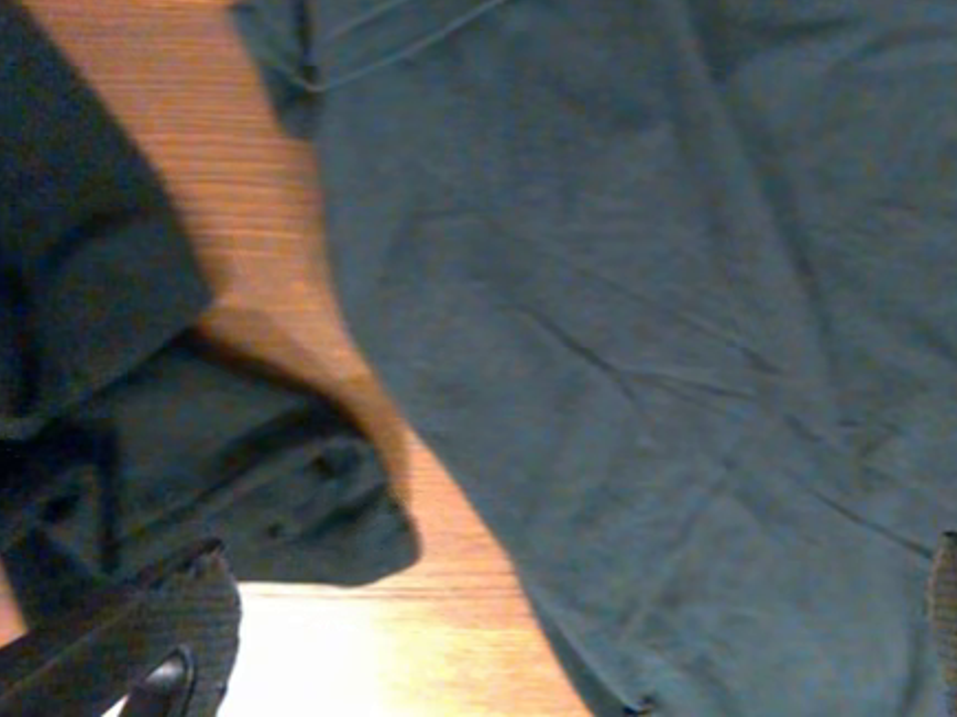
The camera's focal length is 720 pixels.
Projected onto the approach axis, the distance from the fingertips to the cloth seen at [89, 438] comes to seventeen centimetres.
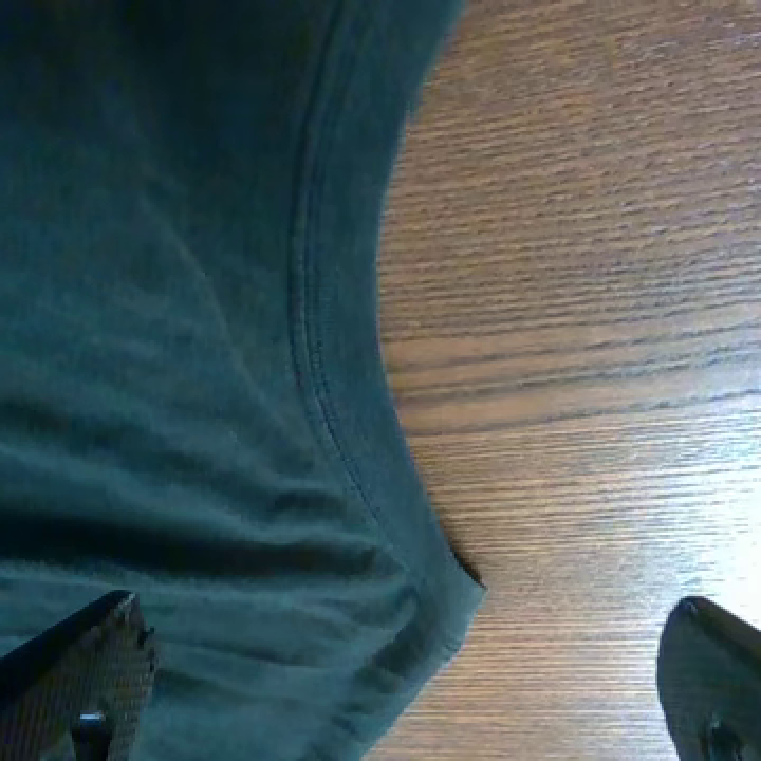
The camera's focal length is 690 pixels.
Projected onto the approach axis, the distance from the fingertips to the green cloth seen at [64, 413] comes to eleven centimetres.
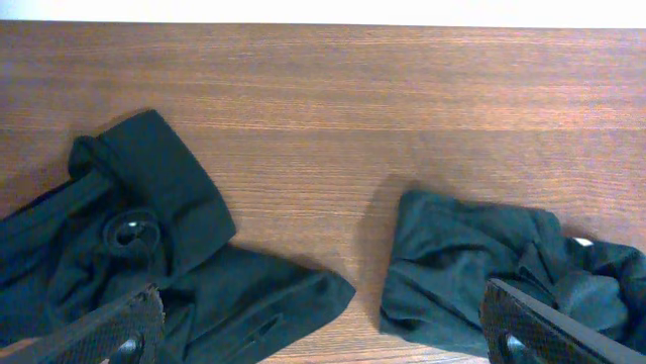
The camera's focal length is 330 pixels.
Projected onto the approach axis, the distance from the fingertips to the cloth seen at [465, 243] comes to twenty-one centimetres.
